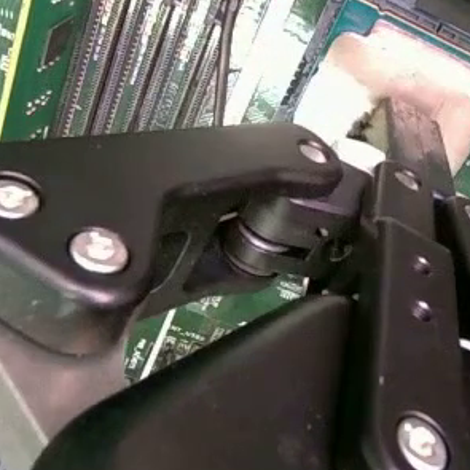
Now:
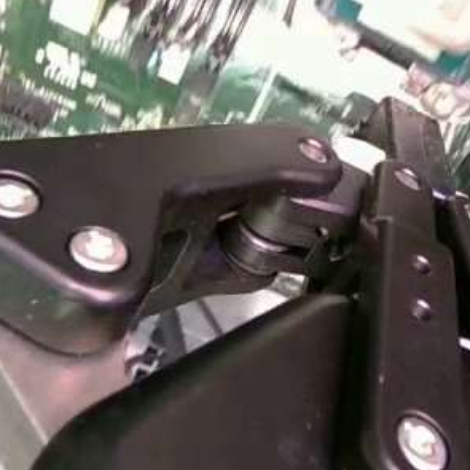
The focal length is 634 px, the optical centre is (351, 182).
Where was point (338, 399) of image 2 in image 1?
on the gripper
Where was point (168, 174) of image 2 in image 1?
on the gripper
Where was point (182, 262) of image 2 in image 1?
on the gripper
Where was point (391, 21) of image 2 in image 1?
hidden
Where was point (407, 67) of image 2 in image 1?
hidden
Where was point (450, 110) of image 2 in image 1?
hidden
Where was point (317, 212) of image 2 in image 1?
moved
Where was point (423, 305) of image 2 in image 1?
on the gripper
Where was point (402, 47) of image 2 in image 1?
hidden
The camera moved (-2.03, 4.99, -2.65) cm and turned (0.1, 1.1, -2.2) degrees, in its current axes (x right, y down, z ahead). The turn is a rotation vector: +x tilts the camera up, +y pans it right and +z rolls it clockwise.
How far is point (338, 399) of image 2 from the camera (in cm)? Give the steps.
In image 1: it moves with the camera, so can't triangulate
Depth: about 7.5 cm
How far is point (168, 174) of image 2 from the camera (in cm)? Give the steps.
In image 1: it moves with the camera, so can't triangulate
Depth: about 9.2 cm
